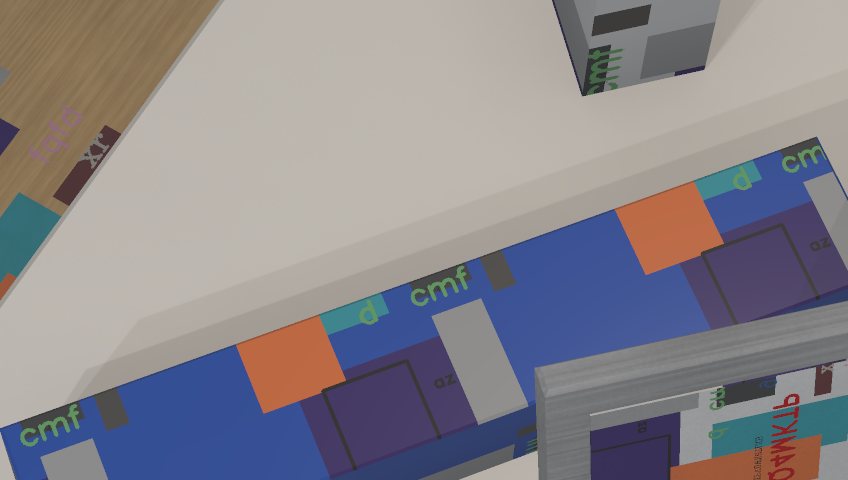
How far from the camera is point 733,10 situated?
81.3cm

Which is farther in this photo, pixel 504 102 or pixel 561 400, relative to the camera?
pixel 504 102

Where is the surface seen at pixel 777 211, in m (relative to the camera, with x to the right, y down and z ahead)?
(0.092, -0.007, 0.745)

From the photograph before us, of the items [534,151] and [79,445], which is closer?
[79,445]

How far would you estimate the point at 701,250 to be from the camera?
29.11 inches

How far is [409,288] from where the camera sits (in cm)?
73.3

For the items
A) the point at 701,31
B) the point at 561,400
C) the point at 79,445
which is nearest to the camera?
the point at 561,400

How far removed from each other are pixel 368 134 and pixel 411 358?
3.62 inches

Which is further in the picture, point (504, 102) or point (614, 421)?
point (504, 102)

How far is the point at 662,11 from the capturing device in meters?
0.77

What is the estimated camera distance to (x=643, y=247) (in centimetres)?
73.9

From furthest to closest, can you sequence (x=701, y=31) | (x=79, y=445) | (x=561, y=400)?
(x=701, y=31), (x=79, y=445), (x=561, y=400)

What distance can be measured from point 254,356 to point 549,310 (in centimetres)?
7.7

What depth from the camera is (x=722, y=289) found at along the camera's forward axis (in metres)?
0.73

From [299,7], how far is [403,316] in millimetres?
122

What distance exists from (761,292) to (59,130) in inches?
46.04

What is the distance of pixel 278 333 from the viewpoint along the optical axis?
72.7cm

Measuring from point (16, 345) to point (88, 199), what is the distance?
0.05 metres

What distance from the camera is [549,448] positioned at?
0.57 metres

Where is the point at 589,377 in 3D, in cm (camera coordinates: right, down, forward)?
(3.2, 2.7, 55.8)

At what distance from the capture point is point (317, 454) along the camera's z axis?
2.341ft

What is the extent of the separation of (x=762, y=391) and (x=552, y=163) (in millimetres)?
230

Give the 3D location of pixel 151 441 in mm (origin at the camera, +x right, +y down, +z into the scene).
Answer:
(-68, 51, 714)
